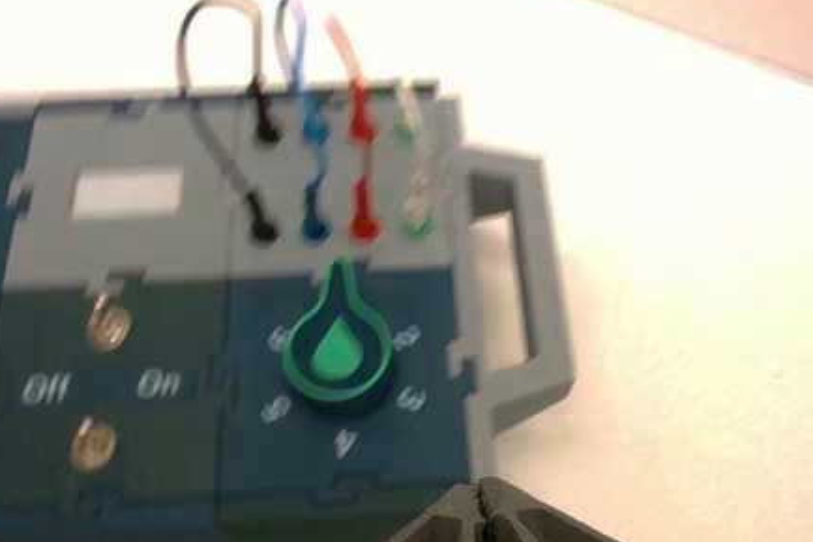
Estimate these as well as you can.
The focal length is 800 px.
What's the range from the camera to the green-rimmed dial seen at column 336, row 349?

approximately 31 centimetres

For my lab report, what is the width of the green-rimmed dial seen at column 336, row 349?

approximately 4 centimetres

